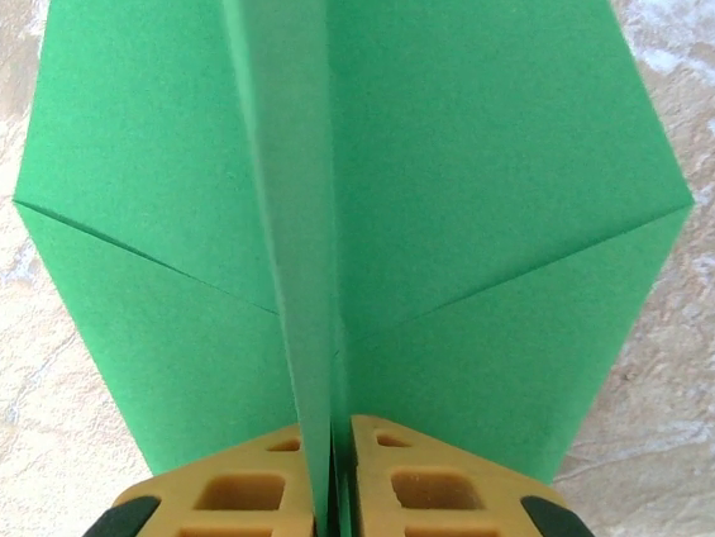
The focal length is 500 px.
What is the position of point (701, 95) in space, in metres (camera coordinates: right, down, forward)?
(0.053, -0.027, 0.078)

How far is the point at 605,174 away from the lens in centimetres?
7.7

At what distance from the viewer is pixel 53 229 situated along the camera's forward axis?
0.272 ft

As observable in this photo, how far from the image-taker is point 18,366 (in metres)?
0.105

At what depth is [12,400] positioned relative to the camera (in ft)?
0.349

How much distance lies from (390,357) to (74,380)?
69 mm

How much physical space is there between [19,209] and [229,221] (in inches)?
1.57

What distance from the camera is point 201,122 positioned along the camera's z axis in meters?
0.077

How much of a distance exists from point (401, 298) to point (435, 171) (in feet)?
0.069

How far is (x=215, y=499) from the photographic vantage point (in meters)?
0.068

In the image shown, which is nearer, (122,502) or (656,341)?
(122,502)

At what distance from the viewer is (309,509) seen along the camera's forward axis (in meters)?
0.064

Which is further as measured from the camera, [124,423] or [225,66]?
[124,423]

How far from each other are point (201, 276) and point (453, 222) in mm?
42

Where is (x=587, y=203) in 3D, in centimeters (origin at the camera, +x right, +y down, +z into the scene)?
(3.5, -1.0, 7.8)

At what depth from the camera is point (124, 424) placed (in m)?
0.102

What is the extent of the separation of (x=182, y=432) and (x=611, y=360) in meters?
0.075

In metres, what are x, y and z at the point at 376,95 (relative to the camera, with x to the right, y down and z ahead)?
(0.003, -0.027, 0.076)

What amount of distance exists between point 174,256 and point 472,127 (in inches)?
2.05

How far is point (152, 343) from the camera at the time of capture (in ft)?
0.278
